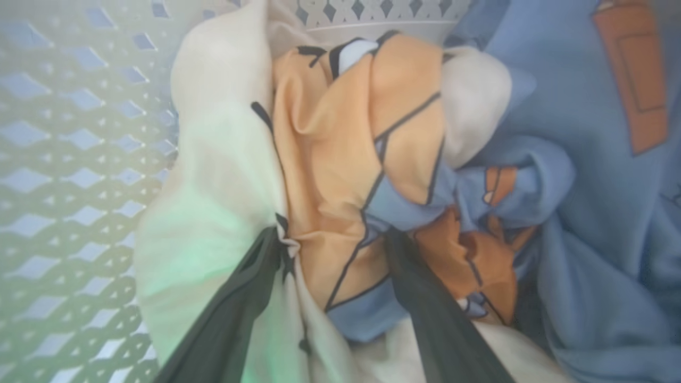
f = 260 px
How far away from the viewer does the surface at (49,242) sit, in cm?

7.8 centimeters

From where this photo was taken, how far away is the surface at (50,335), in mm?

77 millimeters

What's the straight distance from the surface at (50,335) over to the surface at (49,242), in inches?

1.2 inches

